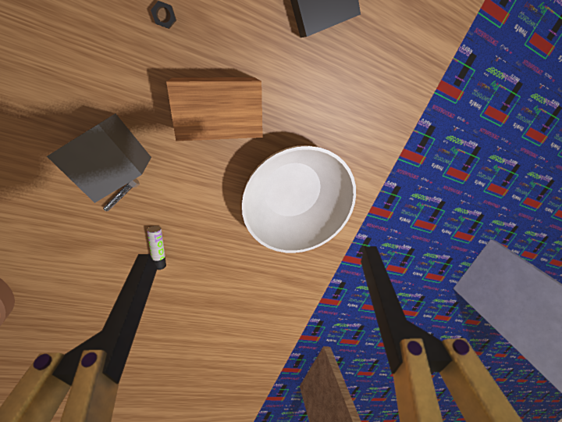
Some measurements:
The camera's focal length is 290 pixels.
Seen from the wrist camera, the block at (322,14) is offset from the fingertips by 5 centimetres right.
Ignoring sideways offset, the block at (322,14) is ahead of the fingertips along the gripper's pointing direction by 20 centimetres.
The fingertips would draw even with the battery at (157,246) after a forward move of 12 centimetres.
